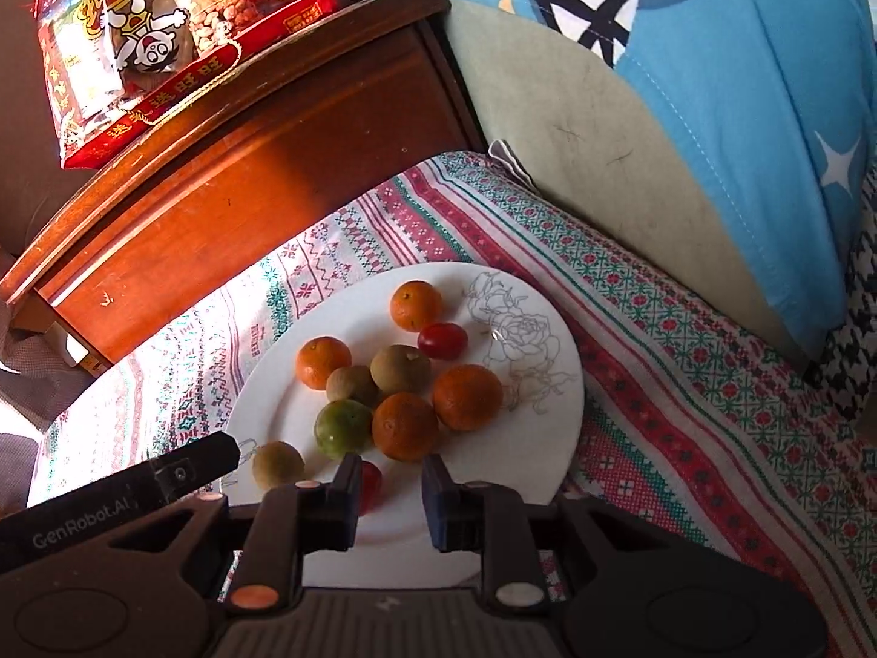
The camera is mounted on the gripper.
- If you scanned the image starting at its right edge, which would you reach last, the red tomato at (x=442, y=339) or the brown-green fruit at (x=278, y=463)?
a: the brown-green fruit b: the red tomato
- a
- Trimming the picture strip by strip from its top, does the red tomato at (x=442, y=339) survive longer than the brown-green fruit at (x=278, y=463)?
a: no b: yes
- a
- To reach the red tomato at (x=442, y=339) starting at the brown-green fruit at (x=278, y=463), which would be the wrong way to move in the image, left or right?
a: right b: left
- b
